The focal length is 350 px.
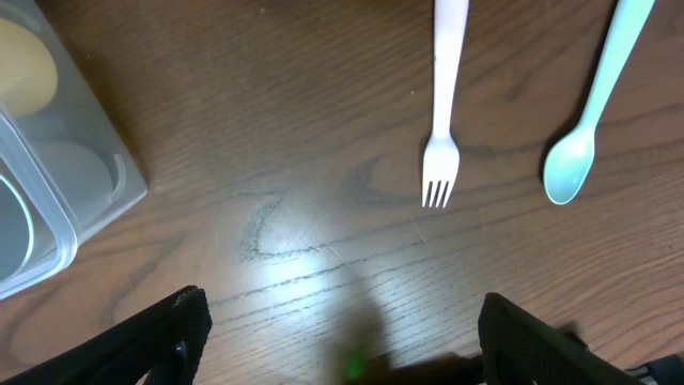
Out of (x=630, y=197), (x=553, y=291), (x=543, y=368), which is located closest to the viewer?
(x=543, y=368)

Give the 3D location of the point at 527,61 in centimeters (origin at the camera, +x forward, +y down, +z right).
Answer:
(23.6, -8.9, 12.9)

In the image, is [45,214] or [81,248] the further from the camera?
[81,248]

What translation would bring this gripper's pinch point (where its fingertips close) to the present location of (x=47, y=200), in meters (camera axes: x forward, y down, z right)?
(0.065, -0.030, -0.135)

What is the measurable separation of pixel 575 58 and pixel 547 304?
194 millimetres

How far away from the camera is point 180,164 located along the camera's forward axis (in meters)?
0.252

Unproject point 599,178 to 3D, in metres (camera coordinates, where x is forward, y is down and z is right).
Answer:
(0.259, -0.010, 0.196)

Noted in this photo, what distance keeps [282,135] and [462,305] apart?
0.659 ft

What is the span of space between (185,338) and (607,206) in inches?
12.05

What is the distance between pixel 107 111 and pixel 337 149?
16.3 centimetres

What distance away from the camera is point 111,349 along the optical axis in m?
0.063

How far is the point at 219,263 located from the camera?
27.4cm

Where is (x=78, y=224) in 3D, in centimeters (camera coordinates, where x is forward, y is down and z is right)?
(17.2, 1.7, -13.0)

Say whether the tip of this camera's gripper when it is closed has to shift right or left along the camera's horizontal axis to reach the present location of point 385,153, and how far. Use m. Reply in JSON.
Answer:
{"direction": "right", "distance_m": 0.034}

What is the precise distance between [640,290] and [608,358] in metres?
0.070

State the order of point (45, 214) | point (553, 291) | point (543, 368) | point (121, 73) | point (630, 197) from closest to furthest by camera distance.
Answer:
point (543, 368) < point (45, 214) < point (121, 73) < point (630, 197) < point (553, 291)

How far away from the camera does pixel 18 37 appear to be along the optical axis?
0.202 metres

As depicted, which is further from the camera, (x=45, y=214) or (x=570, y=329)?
(x=570, y=329)

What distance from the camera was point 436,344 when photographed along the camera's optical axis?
299 millimetres

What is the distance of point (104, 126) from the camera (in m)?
0.243

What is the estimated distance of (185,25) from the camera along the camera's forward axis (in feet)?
0.743

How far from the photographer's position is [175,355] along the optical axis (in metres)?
0.080

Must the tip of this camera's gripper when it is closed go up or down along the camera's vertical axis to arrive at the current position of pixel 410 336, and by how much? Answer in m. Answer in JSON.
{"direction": "down", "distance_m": 0.090}

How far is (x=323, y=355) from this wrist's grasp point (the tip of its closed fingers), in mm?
233

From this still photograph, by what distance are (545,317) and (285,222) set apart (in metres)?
0.233

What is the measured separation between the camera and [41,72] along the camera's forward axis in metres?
0.207

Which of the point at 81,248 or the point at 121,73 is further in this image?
the point at 81,248
